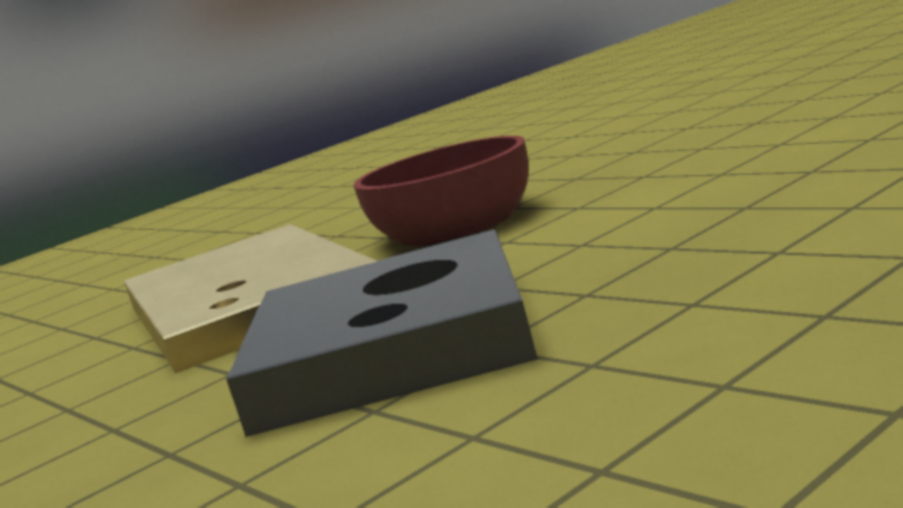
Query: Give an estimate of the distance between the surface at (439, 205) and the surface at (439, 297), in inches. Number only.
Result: 5.1
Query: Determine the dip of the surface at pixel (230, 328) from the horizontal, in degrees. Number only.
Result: 90
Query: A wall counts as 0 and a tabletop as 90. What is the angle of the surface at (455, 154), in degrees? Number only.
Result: 3
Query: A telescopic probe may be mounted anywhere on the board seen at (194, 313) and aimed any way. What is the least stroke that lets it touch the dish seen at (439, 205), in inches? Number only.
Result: 0.8
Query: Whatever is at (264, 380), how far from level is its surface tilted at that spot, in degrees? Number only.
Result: 90
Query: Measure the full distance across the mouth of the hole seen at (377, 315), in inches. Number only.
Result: 0.7
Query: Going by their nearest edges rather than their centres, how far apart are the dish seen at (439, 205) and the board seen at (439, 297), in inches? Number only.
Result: 2.5
